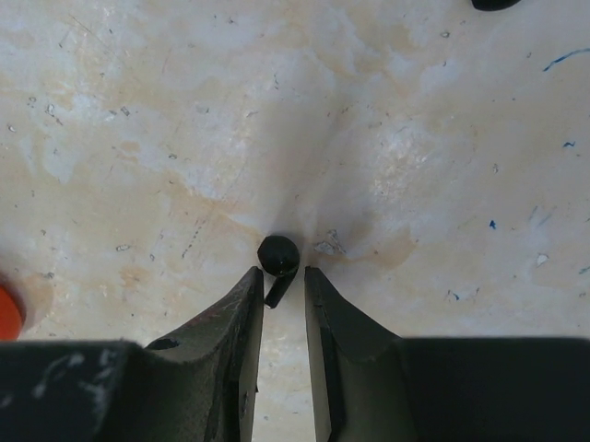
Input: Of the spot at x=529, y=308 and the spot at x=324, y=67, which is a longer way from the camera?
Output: the spot at x=529, y=308
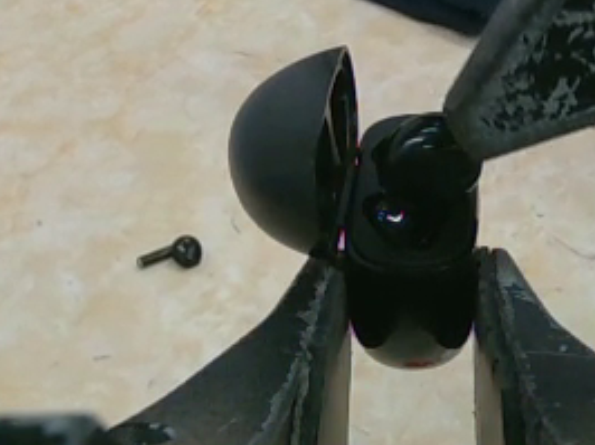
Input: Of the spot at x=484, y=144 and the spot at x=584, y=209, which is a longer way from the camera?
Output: the spot at x=584, y=209
